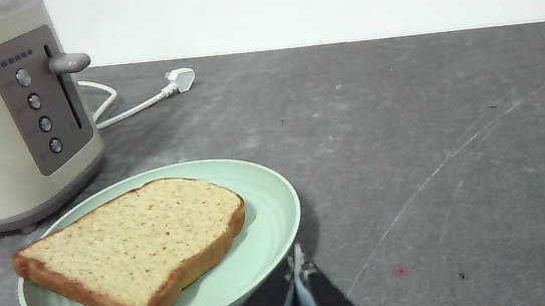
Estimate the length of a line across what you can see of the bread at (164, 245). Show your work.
Real size ~ 13.5 cm
Edges: (69, 298), (243, 203)
Apparent size = sqrt((243 - 69)**2 + (298 - 203)**2) = 198 px
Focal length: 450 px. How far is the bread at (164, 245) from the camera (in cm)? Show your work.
Depth = focal length * real size / apparent size = 450 * 13.5 / 198 = 30.7 cm
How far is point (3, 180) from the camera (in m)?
0.364
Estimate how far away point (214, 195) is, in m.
0.367
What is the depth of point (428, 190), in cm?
36.3
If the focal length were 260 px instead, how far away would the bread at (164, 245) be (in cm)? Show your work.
Depth = focal length * real size / apparent size = 260 * 13.5 / 198 = 17.7 cm
